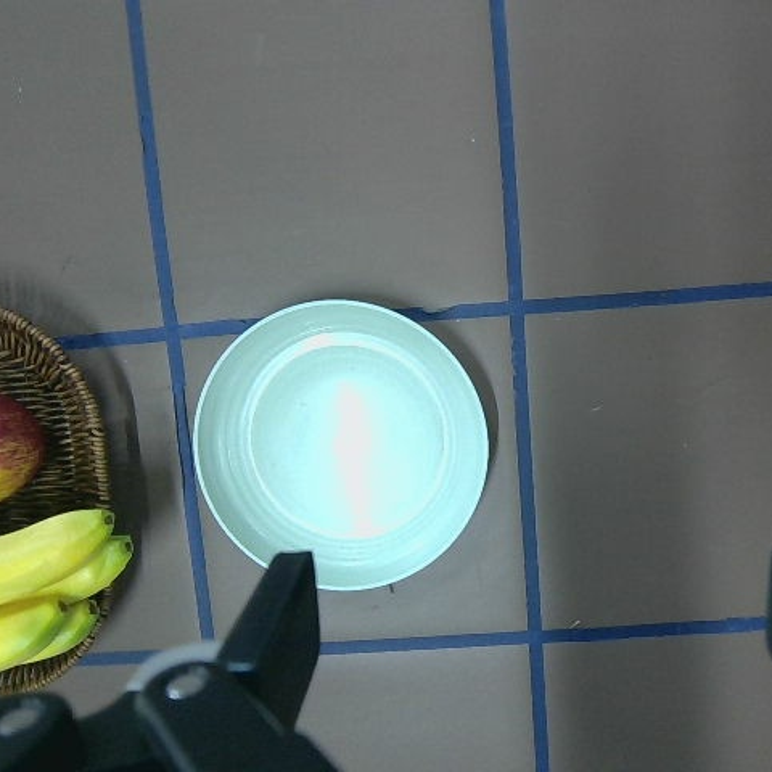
From the end effector fingertips to the plate at (340, 438) it is 37.7 cm.
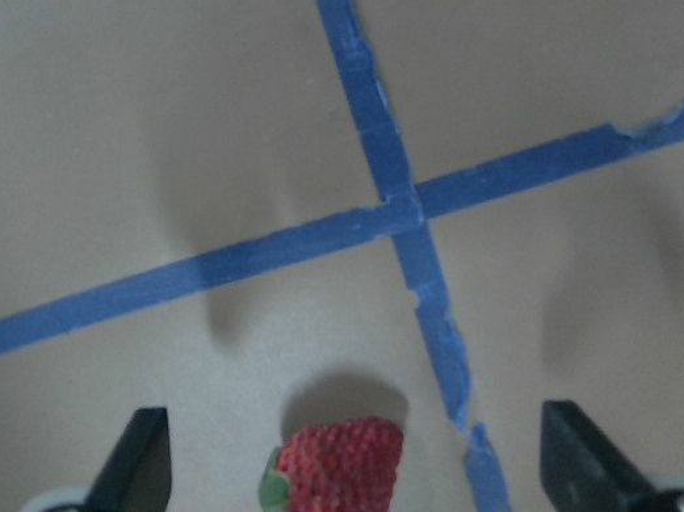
From the end effector fingertips to the strawberry at (334, 466) it is 1.5 cm.
